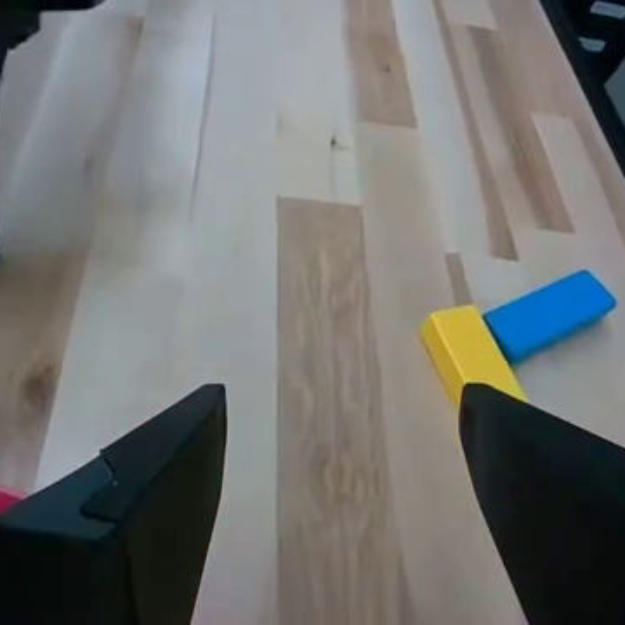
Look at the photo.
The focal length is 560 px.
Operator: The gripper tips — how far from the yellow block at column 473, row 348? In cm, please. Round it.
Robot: The gap is 15 cm.
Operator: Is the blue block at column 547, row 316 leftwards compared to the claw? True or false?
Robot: False.
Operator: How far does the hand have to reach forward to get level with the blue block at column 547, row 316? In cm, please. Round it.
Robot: 15 cm forward.
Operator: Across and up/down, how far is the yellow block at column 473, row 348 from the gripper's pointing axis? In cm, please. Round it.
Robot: Move the gripper 7 cm right and 4 cm down.
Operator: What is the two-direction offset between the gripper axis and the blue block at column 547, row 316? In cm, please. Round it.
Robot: To line the gripper up with the blue block at column 547, row 316 in its own frame, it should move 11 cm right and 4 cm down.
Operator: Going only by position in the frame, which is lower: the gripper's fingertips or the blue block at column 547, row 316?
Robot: The gripper's fingertips are lower in the frame.
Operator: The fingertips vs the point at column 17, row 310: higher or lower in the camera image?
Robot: In the camera image, the fingertips appear lower than the point at column 17, row 310.
